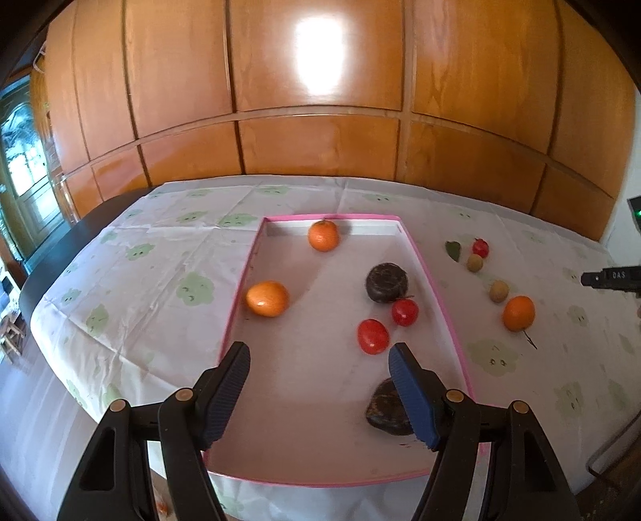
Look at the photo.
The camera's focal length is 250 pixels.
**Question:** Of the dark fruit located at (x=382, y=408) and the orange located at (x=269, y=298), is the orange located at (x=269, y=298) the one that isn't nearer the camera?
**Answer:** yes

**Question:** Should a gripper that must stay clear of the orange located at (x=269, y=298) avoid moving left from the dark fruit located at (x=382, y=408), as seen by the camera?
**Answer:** yes

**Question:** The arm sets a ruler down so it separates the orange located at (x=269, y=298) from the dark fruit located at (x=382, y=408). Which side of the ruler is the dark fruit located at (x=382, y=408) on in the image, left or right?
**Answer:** right

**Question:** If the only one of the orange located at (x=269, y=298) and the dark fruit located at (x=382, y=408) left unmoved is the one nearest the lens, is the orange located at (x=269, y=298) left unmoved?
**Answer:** no

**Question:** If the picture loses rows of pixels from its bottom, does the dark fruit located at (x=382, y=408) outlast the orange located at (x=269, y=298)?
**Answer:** no

